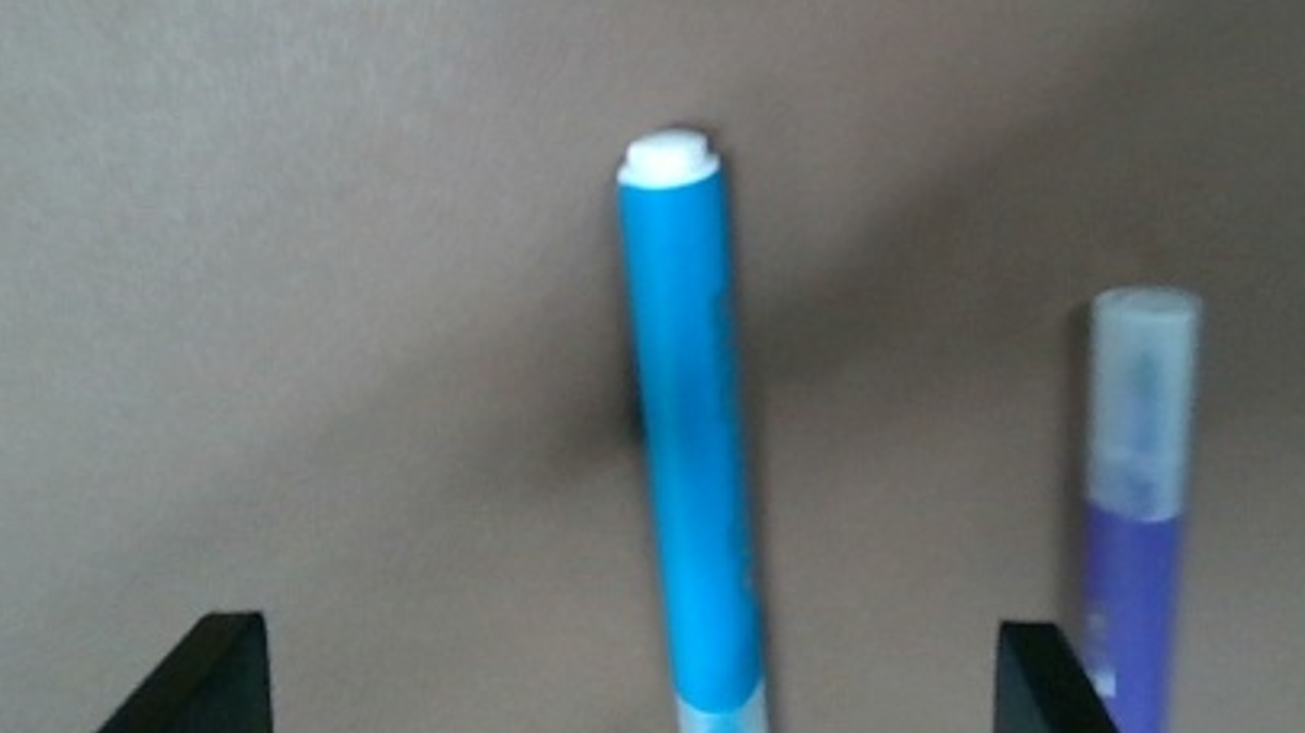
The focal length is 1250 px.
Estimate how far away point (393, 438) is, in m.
0.211
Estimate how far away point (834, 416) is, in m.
0.210
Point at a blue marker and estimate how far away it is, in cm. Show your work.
Pixel: (673, 191)
Opposite edges: (655, 510), (748, 502)
Size in pixels = √((748 - 655)² + (510 - 502)²) = 93 px
Actual size ≈ 1.5 cm
Distance from the camera = focal length × actual size / size in pixels = 1250 × 1.5 / 93 = 20.2 cm
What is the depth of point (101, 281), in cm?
20.5
